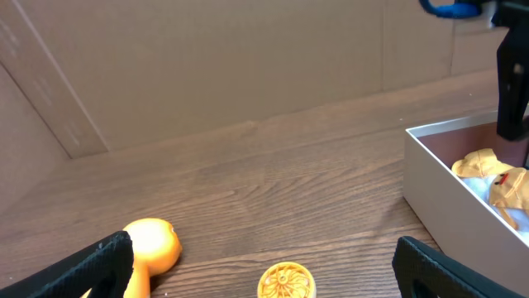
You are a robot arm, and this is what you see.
**Question:** Forward gap along the gripper's axis between gripper tips and the yellow disc at column 287, row 280?
A: 9.1 cm B: 5.5 cm
**Answer:** A

**Question:** In the image from the wrist camera, what shift lines the gripper up on the yellow disc at column 287, row 280?
A: right 1.9 cm; down 13.5 cm B: right 1.9 cm; up 13.5 cm
**Answer:** A

